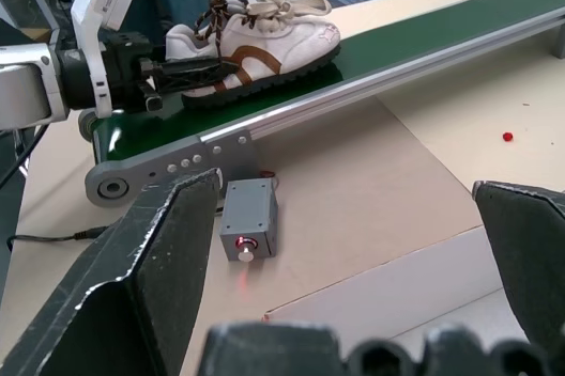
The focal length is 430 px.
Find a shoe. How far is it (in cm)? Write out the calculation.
Position in the image: (276, 40)
Edge pixels: (175, 59), (329, 6)
Span in pixels = sqrt((329 - 175)**2 + (59 - 6)**2) = 163 px
Real span ~ 15.0 cm
Depth = focal length * real span / span in pixels = 430 * 15.0 / 163 = 39.6 cm
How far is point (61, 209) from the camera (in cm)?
39.3
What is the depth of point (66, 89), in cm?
31.9
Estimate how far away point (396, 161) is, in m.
0.411
